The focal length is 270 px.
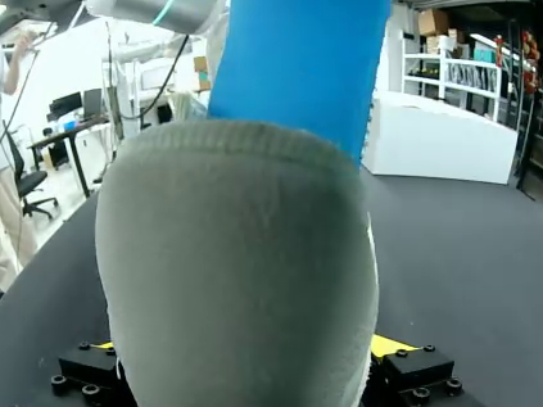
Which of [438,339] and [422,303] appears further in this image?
[422,303]

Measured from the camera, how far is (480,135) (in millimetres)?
316

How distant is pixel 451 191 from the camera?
1.014 ft

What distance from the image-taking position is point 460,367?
0.334 ft

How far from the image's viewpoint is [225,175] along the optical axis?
1.73 inches

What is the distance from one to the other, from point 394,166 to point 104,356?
1.214 ft

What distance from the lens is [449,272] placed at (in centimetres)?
17.3

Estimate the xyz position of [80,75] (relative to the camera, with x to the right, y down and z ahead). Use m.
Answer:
(-3.144, -2.308, 3.382)

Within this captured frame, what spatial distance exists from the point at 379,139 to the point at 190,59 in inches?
161.87

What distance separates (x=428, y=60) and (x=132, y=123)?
175.91 inches

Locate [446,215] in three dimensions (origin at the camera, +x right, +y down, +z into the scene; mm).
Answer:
(191, 7, 253)

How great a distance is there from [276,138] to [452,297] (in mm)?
179

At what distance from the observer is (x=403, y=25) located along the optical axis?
3.775 meters

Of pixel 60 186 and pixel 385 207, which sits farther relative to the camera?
pixel 60 186

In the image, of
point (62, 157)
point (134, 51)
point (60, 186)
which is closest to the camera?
point (134, 51)

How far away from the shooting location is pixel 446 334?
4.89 inches

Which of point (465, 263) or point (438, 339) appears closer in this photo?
point (438, 339)

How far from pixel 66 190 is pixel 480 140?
11.282ft

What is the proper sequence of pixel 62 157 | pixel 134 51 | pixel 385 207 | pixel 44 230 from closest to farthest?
1. pixel 385 207
2. pixel 134 51
3. pixel 44 230
4. pixel 62 157

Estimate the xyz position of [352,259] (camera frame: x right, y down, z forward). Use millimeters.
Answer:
(16, 10, 50)

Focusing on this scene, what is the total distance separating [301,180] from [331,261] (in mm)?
16

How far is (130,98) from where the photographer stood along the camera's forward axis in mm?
1741

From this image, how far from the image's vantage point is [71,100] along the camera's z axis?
3.171 metres
